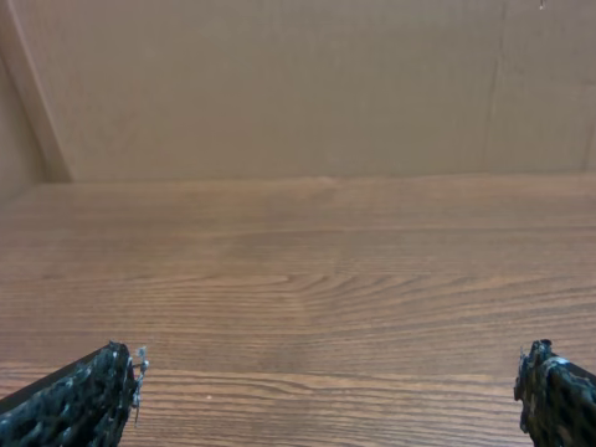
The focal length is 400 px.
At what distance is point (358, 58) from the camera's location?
1.751 ft

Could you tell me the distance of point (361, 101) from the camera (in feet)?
1.839

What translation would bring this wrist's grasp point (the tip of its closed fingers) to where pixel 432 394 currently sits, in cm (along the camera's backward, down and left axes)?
(-18.0, 8.6, -8.7)

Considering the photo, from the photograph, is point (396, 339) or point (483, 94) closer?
point (396, 339)

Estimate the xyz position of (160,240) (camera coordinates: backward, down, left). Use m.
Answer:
(-0.506, 0.020, 0.165)

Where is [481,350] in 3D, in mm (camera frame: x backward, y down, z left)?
(-300, 99, -142)

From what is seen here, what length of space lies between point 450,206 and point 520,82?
0.650ft

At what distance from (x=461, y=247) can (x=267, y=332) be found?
224 mm

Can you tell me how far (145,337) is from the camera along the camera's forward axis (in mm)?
361

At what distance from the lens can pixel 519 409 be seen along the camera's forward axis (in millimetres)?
255

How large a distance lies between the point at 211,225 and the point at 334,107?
23.7 centimetres

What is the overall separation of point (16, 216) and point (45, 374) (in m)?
0.366

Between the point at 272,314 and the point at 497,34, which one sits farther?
the point at 497,34

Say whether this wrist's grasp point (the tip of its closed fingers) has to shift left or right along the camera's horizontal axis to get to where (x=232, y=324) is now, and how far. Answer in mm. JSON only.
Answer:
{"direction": "left", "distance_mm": 64}

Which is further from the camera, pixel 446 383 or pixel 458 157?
pixel 458 157

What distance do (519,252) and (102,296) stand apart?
42.8 centimetres

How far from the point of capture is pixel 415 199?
1.730ft

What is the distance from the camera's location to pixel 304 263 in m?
0.429

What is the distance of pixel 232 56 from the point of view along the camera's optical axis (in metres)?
0.560

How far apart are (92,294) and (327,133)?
0.363m

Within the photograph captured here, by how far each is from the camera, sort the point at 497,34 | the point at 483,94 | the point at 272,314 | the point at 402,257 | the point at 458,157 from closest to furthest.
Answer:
the point at 272,314 < the point at 402,257 < the point at 497,34 < the point at 483,94 < the point at 458,157

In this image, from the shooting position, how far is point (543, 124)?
21.07 inches

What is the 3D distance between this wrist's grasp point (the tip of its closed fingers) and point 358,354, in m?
0.233

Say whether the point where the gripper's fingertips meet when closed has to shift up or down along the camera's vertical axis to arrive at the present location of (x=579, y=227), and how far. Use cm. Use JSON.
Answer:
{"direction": "up", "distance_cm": 2.9}

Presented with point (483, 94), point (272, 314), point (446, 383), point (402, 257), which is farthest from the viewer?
point (483, 94)

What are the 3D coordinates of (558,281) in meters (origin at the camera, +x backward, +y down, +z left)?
(-0.357, 0.054, -0.244)

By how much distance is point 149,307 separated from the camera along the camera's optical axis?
39.7cm
